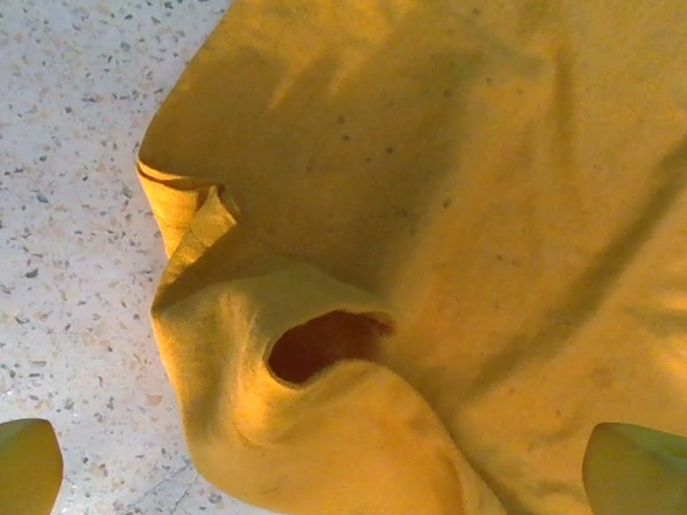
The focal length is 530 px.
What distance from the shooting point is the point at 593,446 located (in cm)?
9.4

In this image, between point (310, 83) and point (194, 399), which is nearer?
point (194, 399)

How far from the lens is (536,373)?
20.0 cm

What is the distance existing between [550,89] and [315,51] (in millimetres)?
92

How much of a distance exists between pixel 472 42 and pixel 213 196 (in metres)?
0.115

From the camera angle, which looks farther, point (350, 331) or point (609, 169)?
point (609, 169)

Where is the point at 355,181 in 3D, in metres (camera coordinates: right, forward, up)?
(0.004, 0.193, 0.027)

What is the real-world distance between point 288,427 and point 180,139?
0.104 metres

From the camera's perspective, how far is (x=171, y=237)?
0.587 ft

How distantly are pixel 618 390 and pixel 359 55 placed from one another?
159 mm

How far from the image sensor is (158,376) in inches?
6.99

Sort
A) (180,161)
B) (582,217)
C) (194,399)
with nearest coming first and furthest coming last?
(194,399) → (180,161) → (582,217)

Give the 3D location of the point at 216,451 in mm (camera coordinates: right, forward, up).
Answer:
(-39, 159, -59)

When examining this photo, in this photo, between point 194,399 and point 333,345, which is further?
point 333,345

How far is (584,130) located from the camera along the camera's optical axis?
0.691 feet

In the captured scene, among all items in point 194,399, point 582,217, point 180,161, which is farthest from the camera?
point 582,217

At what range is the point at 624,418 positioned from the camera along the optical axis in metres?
0.206

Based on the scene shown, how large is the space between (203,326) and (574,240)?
141 millimetres

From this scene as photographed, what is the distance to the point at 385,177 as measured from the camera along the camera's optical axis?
0.195 m

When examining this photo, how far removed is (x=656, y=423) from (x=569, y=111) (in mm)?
124

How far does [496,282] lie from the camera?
20.0cm

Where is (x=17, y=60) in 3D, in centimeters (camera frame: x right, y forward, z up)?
(-11.3, 17.5, 6.8)

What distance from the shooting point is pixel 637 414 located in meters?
0.207
